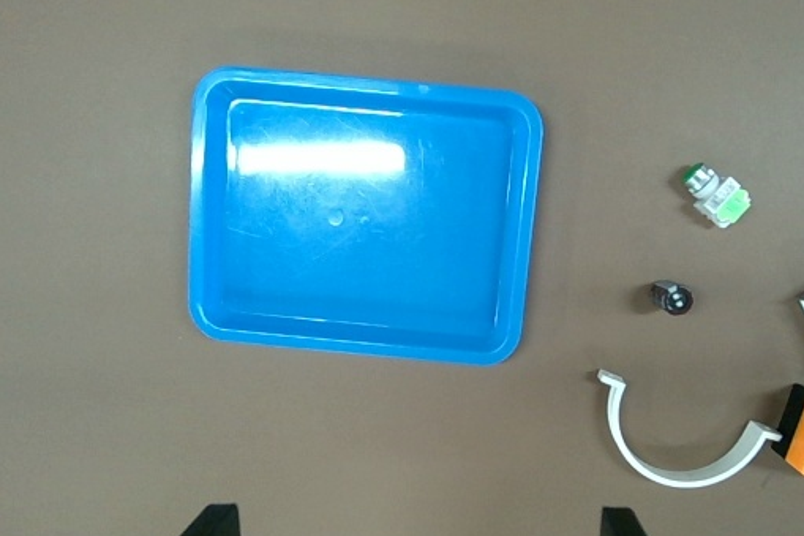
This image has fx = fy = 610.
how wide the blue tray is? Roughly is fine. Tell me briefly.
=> Best guess: 334 mm.
